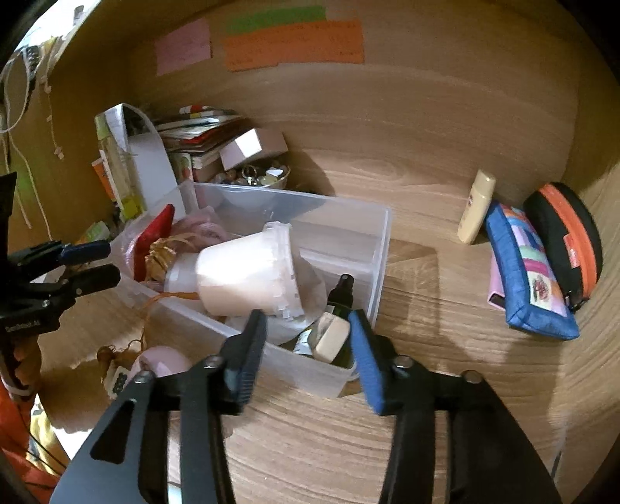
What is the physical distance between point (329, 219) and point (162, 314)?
19.3 cm

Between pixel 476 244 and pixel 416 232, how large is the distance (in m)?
0.095

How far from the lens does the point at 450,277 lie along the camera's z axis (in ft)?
0.789

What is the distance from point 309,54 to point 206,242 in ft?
0.901

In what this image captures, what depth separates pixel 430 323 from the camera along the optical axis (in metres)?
0.202

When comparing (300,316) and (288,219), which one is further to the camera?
(288,219)

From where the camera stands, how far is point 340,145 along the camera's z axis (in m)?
0.311

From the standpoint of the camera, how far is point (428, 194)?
306 mm

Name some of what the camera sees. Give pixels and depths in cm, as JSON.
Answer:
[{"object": "dark spray bottle", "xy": [341, 299], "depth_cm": 19.4}]

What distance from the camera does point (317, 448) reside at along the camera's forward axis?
13.1 centimetres

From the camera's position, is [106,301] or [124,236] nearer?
[124,236]

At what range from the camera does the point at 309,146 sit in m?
0.329

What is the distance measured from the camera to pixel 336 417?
0.149 m

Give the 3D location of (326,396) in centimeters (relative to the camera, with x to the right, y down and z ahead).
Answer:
(1.5, 10.6, 16.2)

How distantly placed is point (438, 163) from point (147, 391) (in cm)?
35.8

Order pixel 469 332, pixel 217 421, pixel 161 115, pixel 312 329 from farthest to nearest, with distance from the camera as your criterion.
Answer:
pixel 161 115 > pixel 469 332 > pixel 312 329 > pixel 217 421

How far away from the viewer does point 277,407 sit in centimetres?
15.7

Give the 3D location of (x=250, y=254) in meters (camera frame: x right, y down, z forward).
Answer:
(-0.034, -0.002, 0.143)
